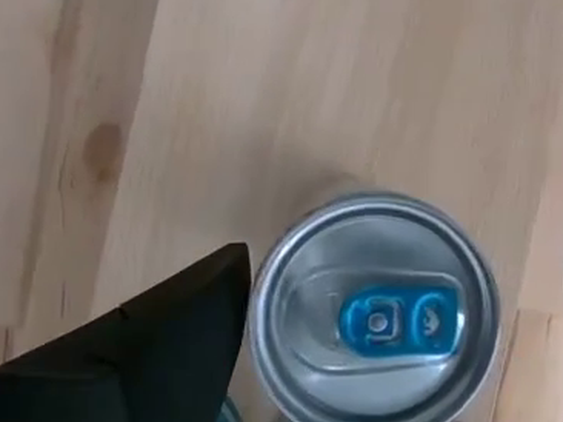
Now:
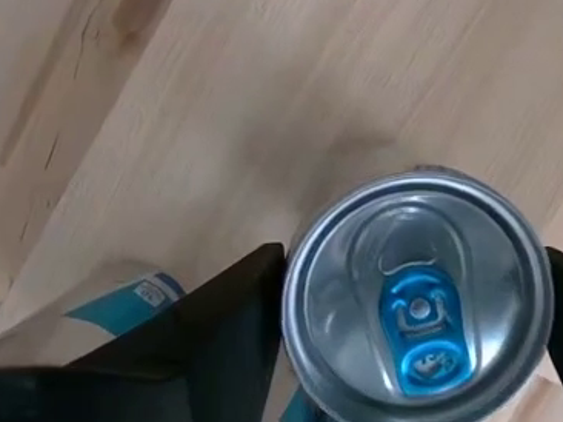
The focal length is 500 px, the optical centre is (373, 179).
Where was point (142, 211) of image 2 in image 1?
hidden
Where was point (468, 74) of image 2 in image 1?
[414, 109]
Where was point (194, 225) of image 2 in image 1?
hidden
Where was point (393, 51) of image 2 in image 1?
[340, 112]
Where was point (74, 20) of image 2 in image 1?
[48, 176]
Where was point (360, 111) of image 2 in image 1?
[329, 175]
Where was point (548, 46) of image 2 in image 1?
[477, 60]
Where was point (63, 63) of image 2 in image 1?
[49, 218]
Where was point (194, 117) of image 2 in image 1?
[181, 231]
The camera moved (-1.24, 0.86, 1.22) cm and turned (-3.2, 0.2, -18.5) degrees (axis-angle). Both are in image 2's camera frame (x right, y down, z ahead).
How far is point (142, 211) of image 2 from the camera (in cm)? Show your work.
In image 1: hidden, so can't triangulate
Depth ≈ 21.7 cm
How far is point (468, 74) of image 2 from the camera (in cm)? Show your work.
In image 1: (414, 109)
Lens distortion: small
With the camera's turn undone = (414, 109) rotated by (3.2, -0.2, 18.5) degrees = (437, 97)
Shift in x = 437 − 468 = -31 px
Pixels from centre = 437 − 373 = 64 px
Depth = (focal length × move right − pixels from centre × move ahead) ÷ shift = (500 × (-1.24) − 64 × 1.22) ÷ (-31) = (-620 − 78.08) ÷ (-31) = -698.08 ÷ (-31) = 22.5 cm
